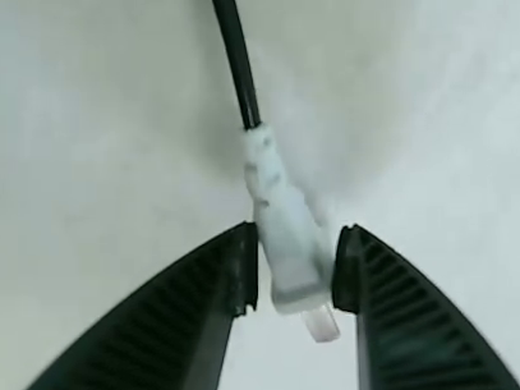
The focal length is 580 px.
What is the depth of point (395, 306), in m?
0.103
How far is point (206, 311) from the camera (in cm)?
10.4
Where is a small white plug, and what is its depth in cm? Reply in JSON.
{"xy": [299, 253], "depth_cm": 12.7}
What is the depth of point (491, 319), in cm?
15.0
